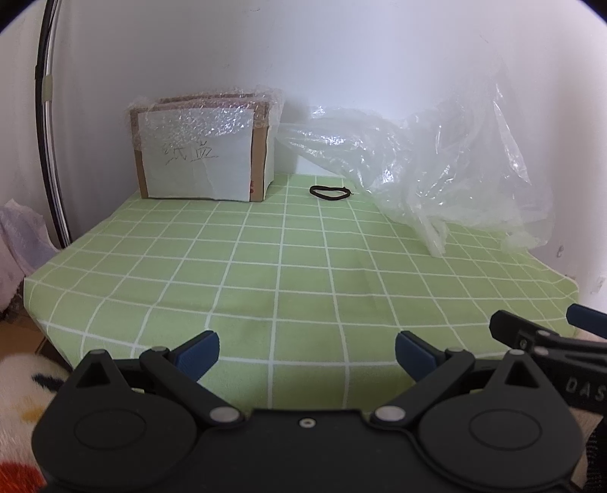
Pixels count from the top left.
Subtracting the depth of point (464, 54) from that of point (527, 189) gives 127 millimeters.
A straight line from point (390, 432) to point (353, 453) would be 10 millimeters long.
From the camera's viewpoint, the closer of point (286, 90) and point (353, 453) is point (353, 453).
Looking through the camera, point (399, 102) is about 418 millimeters away.
